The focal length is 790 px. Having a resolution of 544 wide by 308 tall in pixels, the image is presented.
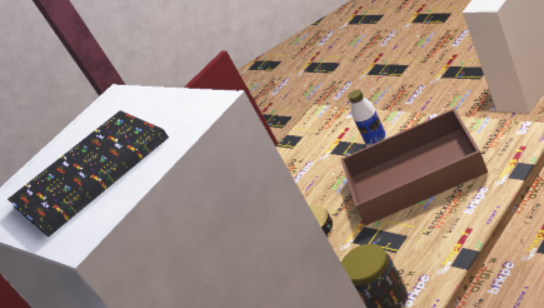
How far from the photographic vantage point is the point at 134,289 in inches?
33.33

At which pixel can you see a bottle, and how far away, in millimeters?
[365,118], 1626 millimeters

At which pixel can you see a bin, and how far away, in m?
[410, 163], 1.575 m

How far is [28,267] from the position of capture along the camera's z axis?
3.442 feet

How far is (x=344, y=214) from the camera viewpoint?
154.9 cm

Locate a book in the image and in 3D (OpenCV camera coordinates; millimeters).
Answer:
(86,170), at (-213, 20, 920)

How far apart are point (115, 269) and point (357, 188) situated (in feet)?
2.74

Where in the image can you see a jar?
[375,281]

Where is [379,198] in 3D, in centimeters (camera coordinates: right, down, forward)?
(20.1, 8.3, 146.3)

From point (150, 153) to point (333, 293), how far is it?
340 mm

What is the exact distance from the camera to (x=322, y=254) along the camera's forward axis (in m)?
1.06

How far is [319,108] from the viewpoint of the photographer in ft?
6.25

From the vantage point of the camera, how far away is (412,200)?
4.833ft

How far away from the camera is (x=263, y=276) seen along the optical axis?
38.65 inches

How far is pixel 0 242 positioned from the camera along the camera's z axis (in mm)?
908

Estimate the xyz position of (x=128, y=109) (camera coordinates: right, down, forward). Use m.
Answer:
(-0.187, -0.058, 1.036)
